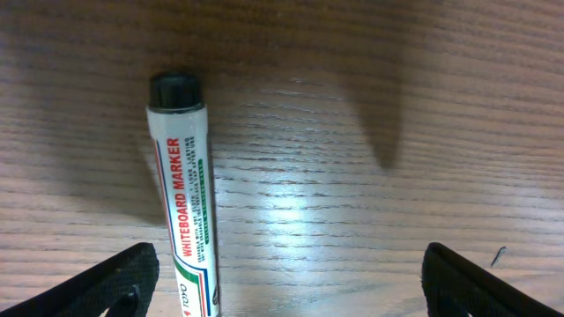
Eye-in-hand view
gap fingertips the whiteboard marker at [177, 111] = 57 millimetres
